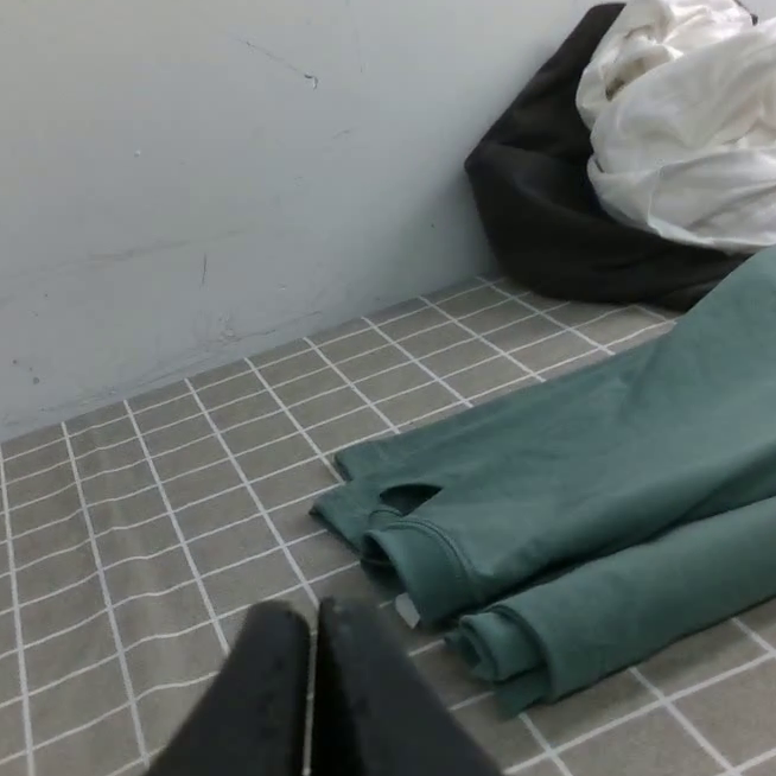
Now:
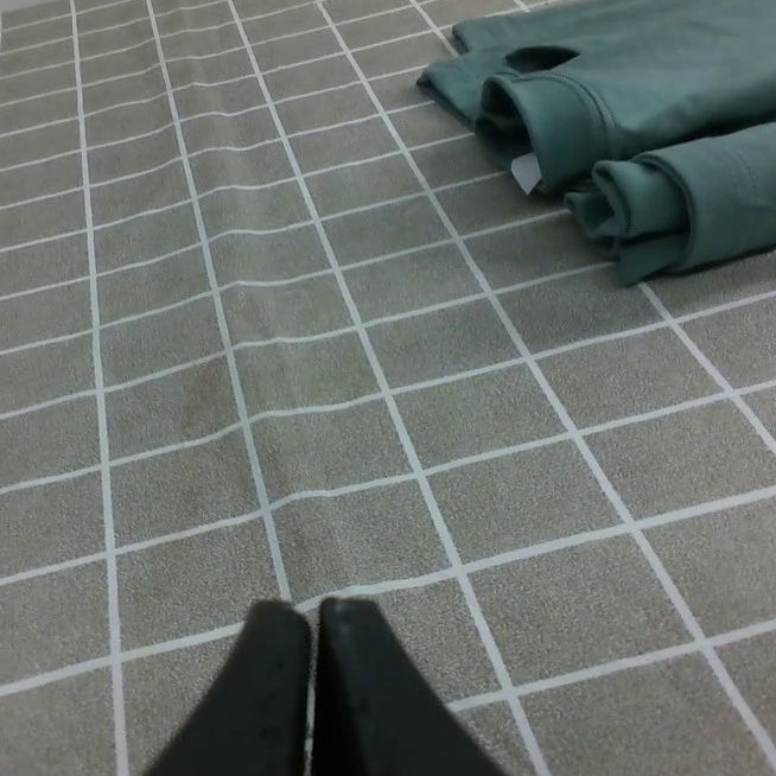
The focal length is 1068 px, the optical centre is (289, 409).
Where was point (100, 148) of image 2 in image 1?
[31, 605]
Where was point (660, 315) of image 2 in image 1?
[540, 746]
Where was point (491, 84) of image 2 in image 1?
[366, 536]
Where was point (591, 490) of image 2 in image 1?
out of view
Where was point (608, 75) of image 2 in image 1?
[465, 512]
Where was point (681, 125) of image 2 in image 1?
[528, 566]
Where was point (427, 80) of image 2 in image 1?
[317, 511]
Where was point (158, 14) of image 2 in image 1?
[77, 457]
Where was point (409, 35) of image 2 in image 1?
[299, 462]
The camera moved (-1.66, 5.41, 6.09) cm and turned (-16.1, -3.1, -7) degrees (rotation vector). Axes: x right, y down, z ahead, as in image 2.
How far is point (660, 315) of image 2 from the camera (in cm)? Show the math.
In image 1: (540, 746)
Lens distortion: small
With the camera's turn undone = (540, 746) rotated by (16.1, 3.1, 7) degrees = (564, 468)
Disparity in y = 468 - 315 = 153 px
Pixels from centre = 468 - 409 = 59 px
Depth = (focal length × move down - pixels from centre × move ahead) / disparity = (1068 × 5.41 - 59 × 6.09) / 153 = (5777.88 - 359.31) / 153 = 5418.57 / 153 = 35.4 cm
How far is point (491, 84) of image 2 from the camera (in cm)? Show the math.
In image 1: (366, 536)
Lens distortion: small
With the camera's turn undone = (366, 536) rotated by (16.1, 3.1, 7) degrees = (427, 247)
Disparity in y = 247 - 84 = 163 px
Pixels from centre = 247 - 409 = -162 px
Depth = (focal length × move down - pixels from centre × move ahead) / disparity = (1068 × 5.41 - (-162) × 6.09) / 163 = (5777.88 - (-986.58)) / 163 = 6764.46 / 163 = 41.5 cm
